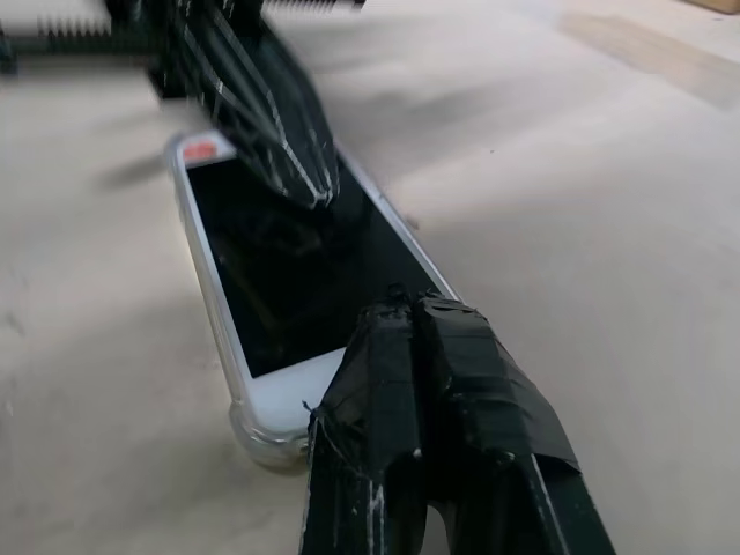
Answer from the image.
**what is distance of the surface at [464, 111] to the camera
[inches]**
7.7

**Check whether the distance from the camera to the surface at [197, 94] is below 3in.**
nope

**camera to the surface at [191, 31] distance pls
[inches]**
4.8

